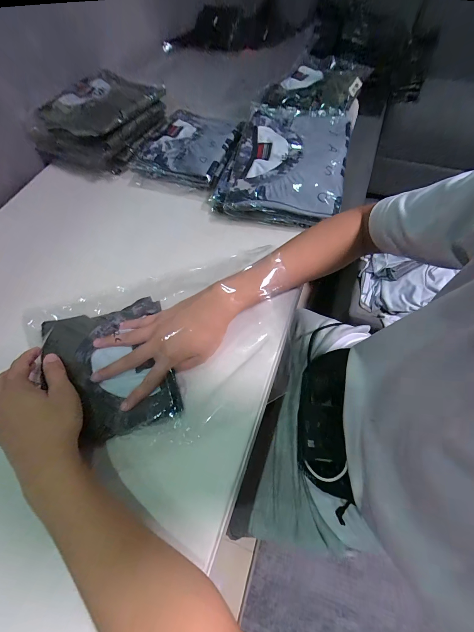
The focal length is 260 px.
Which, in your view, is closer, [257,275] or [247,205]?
[257,275]

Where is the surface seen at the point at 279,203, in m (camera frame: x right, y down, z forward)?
(0.071, -0.191, 0.446)

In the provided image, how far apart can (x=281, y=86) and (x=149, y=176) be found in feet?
1.123

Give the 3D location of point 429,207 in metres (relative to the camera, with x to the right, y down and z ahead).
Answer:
(0.207, -0.118, 0.284)

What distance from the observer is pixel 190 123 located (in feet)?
1.936

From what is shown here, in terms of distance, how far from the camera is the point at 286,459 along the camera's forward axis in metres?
0.479

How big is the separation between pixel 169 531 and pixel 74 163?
0.663 meters

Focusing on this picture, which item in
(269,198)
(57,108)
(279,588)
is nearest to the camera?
(269,198)

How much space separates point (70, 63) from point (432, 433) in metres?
0.932

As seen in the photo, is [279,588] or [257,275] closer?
[257,275]

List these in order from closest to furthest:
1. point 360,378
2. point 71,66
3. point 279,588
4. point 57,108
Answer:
point 360,378
point 57,108
point 71,66
point 279,588

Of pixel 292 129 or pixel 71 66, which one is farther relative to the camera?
pixel 71 66

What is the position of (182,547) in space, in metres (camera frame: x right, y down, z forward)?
(-0.057, 0.243, 0.276)

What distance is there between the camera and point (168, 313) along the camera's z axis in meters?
0.354

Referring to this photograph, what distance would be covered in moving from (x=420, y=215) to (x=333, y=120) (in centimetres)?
35.5

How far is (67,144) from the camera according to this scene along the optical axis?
500 mm

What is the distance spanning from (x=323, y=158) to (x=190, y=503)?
555 millimetres

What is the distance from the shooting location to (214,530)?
0.284 meters

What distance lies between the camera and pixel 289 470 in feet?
1.552

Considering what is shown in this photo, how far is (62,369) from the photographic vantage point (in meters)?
0.326

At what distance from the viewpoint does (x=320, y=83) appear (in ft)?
1.821

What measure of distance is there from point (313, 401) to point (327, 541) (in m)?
0.225

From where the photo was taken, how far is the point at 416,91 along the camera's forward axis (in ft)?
4.506
